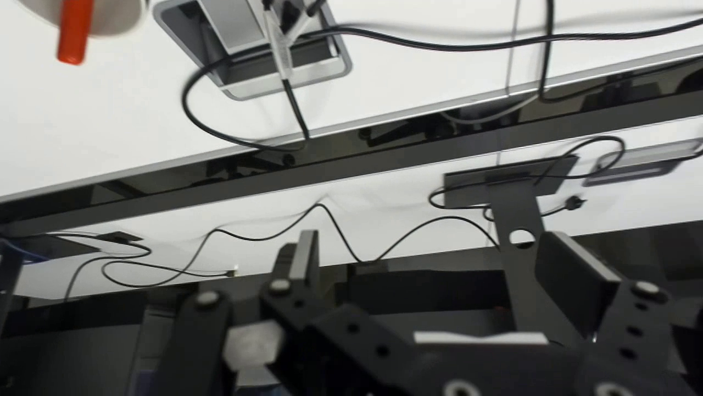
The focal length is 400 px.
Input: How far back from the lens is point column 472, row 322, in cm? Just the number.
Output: 72.2
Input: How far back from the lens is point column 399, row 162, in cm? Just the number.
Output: 72.1
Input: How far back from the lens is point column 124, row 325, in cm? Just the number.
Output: 90.2
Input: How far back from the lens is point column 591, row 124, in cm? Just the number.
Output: 64.1
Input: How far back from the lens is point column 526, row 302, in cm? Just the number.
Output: 66.0
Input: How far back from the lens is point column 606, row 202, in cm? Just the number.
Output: 94.7
